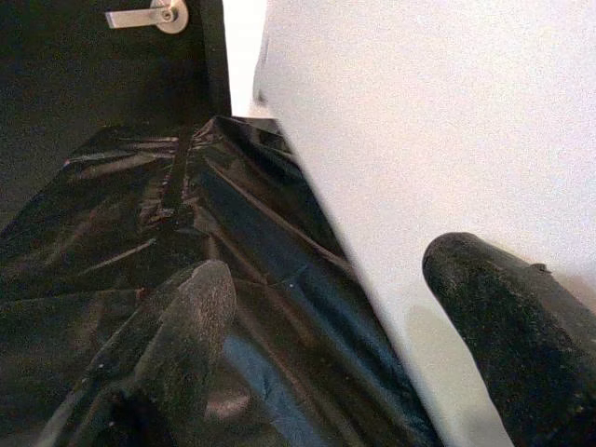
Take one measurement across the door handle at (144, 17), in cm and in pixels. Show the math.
Actual span ≈ 13.0 cm
Endpoints: (106, 17), (188, 17)
Apparent span = 188 − 106 = 82 px
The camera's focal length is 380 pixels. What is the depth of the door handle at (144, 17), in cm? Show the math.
Distance = focal length × actual span ÷ apparent span = 380 × 13.0 ÷ 82 = 60.2 cm
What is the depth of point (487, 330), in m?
0.08
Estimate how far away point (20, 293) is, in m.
0.26
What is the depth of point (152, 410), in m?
0.06
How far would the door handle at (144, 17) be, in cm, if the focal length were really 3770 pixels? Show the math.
Distance = focal length × actual span ÷ apparent span = 3770 × 13.0 ÷ 82 = 597.7 cm
